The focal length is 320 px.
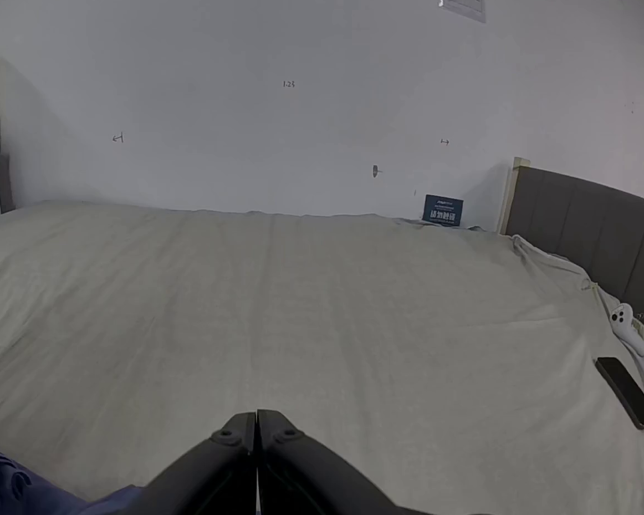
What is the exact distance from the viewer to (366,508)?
4.9 cm

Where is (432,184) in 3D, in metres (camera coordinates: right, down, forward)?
(0.434, -0.282, 1.181)

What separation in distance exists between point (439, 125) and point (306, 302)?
38.52 inches

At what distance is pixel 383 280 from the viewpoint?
1.934 ft

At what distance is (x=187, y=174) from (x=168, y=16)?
621 mm

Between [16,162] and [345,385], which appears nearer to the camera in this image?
[345,385]

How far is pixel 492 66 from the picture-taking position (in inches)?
41.09

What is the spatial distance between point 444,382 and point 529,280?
498 mm

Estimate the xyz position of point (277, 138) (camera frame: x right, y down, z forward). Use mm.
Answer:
(-145, -421, 1056)

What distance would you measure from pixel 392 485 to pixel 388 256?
549mm

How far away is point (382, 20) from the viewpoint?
37.44 inches

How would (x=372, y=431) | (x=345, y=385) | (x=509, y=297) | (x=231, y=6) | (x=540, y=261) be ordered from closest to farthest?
(x=372, y=431)
(x=345, y=385)
(x=509, y=297)
(x=540, y=261)
(x=231, y=6)

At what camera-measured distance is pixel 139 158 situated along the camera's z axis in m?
1.003

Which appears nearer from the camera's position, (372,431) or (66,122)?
(372,431)

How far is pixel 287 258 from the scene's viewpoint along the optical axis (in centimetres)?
63.9

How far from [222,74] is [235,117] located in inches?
6.61

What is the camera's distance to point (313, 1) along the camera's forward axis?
0.900m

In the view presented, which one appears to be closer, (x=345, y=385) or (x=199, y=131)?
(x=345, y=385)

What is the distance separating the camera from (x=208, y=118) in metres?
0.998

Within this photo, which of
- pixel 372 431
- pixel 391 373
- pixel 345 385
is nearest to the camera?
pixel 372 431

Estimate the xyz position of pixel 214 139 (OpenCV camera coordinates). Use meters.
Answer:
(-0.368, -0.424, 1.026)

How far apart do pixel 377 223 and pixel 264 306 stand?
66.3cm

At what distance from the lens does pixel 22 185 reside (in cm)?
93.3
